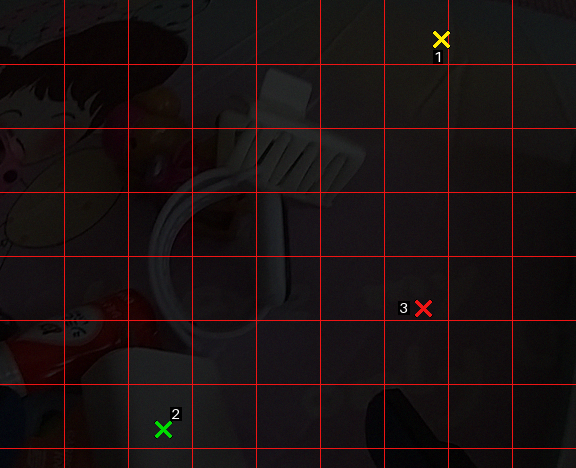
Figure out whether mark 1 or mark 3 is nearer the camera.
mark 3
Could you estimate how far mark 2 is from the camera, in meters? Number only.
0.113
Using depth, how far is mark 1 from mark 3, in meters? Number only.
0.179
